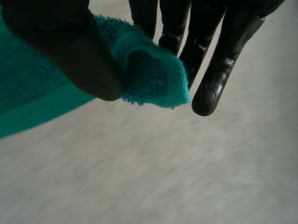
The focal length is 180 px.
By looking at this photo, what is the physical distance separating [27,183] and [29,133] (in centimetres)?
13.4

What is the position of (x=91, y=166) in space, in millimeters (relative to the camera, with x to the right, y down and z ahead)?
(-168, 171, 555)

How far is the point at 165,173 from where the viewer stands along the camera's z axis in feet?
2.102

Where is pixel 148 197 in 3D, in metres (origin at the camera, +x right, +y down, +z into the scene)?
(0.003, 0.291, 0.615)

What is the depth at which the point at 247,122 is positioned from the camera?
2.478 ft

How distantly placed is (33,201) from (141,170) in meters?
0.318

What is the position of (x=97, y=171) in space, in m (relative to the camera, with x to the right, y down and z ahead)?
(-0.154, 0.187, 0.561)

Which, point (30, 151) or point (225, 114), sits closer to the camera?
point (30, 151)

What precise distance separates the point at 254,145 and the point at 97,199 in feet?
2.159

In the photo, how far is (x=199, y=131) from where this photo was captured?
68.8 centimetres

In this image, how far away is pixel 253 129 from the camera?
30.31 inches

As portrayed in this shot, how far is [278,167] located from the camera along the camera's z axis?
2.678 ft

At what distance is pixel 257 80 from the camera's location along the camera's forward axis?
75.6 cm

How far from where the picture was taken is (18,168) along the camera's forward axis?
488mm

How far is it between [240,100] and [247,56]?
180mm

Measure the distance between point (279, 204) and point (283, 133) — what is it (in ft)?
1.071

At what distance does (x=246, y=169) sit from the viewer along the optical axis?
0.759 m

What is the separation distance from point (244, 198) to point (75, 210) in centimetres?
66.1

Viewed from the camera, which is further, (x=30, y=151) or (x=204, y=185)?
(x=204, y=185)

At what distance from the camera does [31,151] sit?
50.0cm
